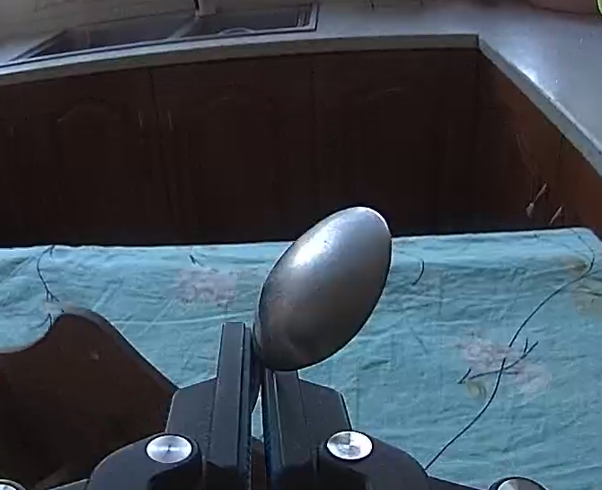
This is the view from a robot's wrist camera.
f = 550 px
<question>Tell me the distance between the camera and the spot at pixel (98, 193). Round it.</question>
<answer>130 centimeters</answer>
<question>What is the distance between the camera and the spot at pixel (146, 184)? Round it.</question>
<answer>128 centimeters</answer>
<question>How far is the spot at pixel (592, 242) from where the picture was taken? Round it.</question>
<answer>50 centimeters</answer>
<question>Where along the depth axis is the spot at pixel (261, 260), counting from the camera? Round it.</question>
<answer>51 centimeters</answer>
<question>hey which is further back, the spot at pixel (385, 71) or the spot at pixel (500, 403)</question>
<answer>The spot at pixel (385, 71)</answer>
